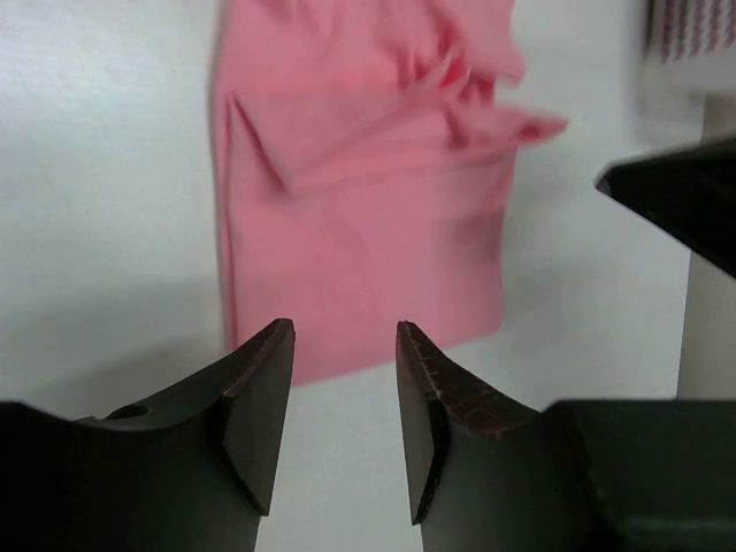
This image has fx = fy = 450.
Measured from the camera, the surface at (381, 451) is 299 mm away.
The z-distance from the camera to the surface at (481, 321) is 341 mm.
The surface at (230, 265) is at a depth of 219 mm.
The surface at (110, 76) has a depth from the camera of 178 mm.
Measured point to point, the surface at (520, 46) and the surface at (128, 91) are 269 mm apart.
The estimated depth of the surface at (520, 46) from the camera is 323 mm.
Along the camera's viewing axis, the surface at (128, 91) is 183 mm out.
